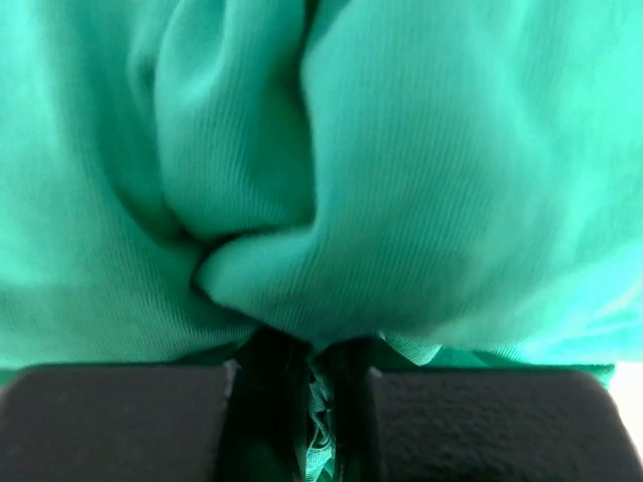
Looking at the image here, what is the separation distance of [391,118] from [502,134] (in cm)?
2.2

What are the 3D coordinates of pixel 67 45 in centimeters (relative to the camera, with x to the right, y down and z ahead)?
(-4.7, -3.7, 7.2)

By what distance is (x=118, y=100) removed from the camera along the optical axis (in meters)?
0.077

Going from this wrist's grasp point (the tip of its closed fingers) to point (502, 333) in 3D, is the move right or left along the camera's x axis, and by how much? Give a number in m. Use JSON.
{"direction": "right", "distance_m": 0.046}

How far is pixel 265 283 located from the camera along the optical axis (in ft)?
0.251

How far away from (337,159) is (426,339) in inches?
1.90

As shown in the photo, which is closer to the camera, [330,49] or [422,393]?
[422,393]

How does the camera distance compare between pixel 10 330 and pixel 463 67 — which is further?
pixel 10 330

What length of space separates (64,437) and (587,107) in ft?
0.340

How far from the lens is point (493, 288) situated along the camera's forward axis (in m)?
0.086

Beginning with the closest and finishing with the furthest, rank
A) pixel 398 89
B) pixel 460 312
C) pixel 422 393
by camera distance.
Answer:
pixel 422 393 → pixel 398 89 → pixel 460 312

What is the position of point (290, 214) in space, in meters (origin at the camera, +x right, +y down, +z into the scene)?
(-0.007, -0.007, 0.079)

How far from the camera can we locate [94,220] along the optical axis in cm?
7.7

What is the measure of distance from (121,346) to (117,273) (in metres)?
0.020

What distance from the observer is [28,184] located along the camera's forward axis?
76mm

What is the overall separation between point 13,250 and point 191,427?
74mm

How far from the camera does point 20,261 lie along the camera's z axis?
8.2 cm

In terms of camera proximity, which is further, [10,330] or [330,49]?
[10,330]

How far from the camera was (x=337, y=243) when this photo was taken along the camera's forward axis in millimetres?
73

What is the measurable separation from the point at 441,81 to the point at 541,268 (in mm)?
49

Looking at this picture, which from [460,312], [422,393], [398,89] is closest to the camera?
[422,393]

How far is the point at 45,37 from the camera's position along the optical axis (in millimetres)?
70

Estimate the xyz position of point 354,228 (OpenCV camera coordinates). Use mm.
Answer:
(6, -3, 73)

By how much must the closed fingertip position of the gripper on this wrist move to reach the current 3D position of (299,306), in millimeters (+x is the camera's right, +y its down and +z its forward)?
(-3, -5, -71)

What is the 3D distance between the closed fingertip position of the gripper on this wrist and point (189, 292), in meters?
0.069

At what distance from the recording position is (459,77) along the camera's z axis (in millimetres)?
68
